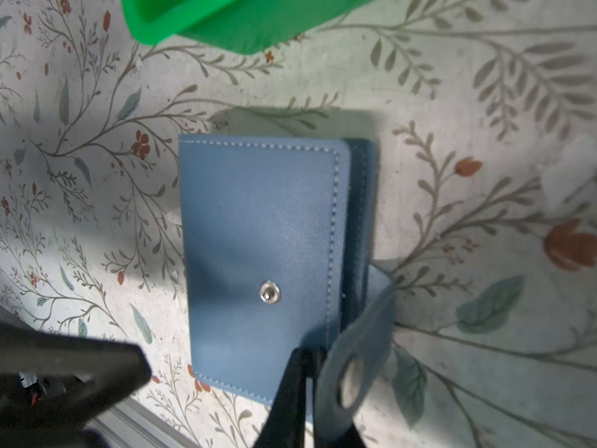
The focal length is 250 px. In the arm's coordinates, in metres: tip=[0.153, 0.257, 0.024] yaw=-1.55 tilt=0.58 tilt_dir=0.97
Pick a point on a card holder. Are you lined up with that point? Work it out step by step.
Card holder: at (259, 232)
Spot straight below the gripper: (324, 340)
Error right in the image: about -0.017 m
Error up in the image: about 0.046 m
Image right, in the arm's axes = (cos(yaw), sin(yaw)) = (cos(-1.55), sin(-1.55)) = (0.021, -1.000)
Image up, in the arm's axes = (-sin(yaw), cos(yaw)) = (1.000, 0.021)
Move = error right * image right + error up * image up = -0.017 * (0.021, -1.000) + 0.046 * (1.000, 0.021) = (0.046, 0.018) m
New position = tip + move = (0.153, 0.257) + (0.046, 0.018) = (0.199, 0.275) m
Distance to move = sqrt(0.046^2 + 0.018^2) = 0.049 m
Lined up (within 0.02 m)? 0.049 >= 0.02, so no
